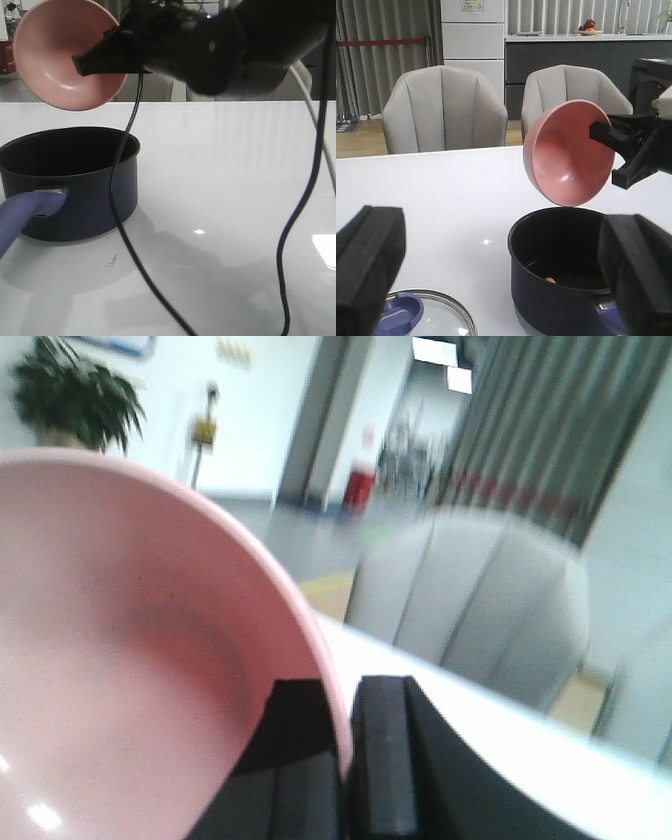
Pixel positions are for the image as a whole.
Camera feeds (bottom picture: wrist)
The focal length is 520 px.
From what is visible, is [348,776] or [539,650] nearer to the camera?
[348,776]

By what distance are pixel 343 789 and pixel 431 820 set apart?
1.6 centimetres

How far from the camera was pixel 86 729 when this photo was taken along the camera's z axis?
6.00 inches

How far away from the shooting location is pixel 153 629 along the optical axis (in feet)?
0.50

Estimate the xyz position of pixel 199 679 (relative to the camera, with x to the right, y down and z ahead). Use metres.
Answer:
(-0.039, 0.031, 0.153)

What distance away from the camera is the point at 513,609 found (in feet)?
3.43

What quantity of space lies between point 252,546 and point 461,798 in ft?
0.20

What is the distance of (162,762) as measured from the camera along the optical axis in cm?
15.2

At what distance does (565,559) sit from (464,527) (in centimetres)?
21.0

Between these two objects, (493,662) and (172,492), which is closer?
(172,492)

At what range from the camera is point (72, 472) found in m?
0.11

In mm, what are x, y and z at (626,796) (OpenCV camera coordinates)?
(290, 218, 516)

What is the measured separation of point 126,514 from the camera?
0.411 feet

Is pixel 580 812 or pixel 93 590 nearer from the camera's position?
pixel 93 590

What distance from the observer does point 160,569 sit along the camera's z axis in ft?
0.46

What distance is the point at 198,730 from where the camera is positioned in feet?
0.50

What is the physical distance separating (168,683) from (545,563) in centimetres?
100.9

